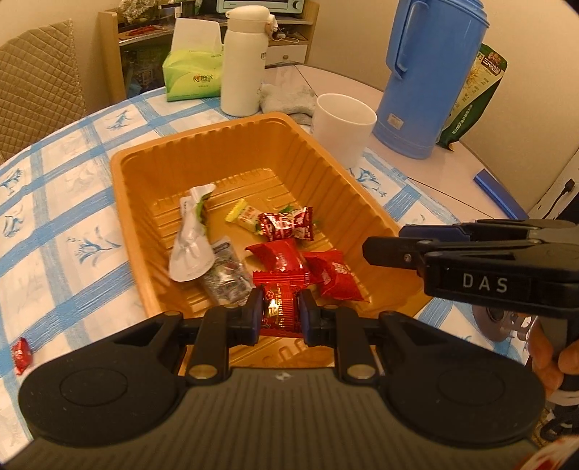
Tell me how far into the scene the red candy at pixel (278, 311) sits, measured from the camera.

The range from the camera to the red candy at pixel (278, 311) is 139 millimeters.

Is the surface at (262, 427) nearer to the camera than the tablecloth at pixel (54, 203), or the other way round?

For the tablecloth at pixel (54, 203) versus the surface at (262, 427), closer to the camera is the surface at (262, 427).

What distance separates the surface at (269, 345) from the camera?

The estimated depth of the surface at (269, 345) from the camera is 213 millimeters.

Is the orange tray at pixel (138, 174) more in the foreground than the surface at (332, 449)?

No.

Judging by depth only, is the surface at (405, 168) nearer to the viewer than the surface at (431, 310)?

No.

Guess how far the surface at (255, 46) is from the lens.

As far as I can tell, the surface at (255, 46) is 327 millimeters from the camera.

